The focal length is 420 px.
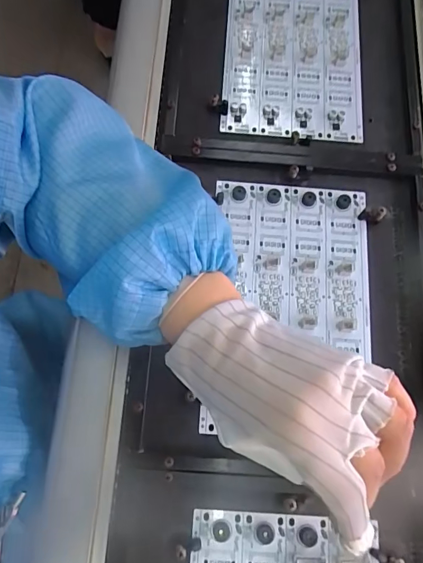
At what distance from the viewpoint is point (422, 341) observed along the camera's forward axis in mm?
331

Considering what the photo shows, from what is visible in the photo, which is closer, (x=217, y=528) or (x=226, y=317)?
(x=226, y=317)

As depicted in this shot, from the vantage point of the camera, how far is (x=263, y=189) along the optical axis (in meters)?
0.375

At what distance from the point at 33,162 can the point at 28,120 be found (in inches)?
1.05

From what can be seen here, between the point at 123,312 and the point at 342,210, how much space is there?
0.224 meters

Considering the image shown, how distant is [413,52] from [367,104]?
0.252 feet

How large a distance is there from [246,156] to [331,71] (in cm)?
13.2

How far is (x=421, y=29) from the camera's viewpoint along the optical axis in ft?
1.415

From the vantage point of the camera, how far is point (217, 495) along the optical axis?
28.9cm

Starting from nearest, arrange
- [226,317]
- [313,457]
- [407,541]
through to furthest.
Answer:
[313,457]
[226,317]
[407,541]

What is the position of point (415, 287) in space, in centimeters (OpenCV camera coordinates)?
(16.8, 0.6, 34.6)

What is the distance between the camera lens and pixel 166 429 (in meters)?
0.301

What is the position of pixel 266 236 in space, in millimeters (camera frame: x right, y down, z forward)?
(47, -37, 360)

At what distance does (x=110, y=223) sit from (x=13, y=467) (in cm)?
17.9

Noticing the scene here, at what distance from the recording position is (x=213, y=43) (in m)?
0.423

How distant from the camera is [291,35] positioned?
0.429m

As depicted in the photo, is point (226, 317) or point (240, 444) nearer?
point (240, 444)

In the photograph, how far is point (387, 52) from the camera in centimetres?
42.3

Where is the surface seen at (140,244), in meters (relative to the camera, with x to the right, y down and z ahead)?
(-0.038, -0.019, 0.231)

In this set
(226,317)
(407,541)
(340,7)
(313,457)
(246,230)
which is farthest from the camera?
(340,7)

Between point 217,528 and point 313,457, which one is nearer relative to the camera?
point 313,457

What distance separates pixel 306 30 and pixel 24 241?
347 millimetres

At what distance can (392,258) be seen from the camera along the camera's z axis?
359mm
